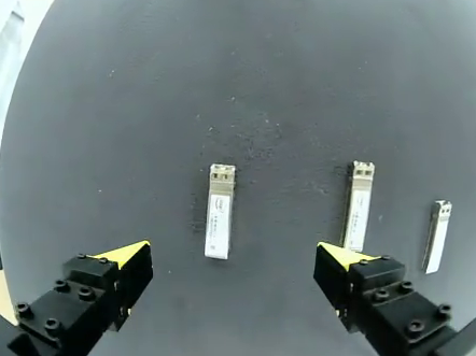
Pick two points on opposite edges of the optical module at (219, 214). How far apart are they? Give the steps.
Physical size ~ 5.7 cm
Endpoints: (216, 259), (223, 164)
Size in the image = sqrt((223 - 216)**2 + (259 - 164)**2) = 95 px
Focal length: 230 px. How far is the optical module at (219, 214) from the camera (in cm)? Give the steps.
Distance = focal length * physical size / size in the image = 230 * 5.7 / 95 = 13.8 cm
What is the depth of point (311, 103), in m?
0.14
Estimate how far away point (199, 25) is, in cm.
14.9
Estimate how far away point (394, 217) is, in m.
0.12
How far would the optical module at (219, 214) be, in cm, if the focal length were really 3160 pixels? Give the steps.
Distance = focal length * physical size / size in the image = 3160 * 5.7 / 95 = 189.6 cm
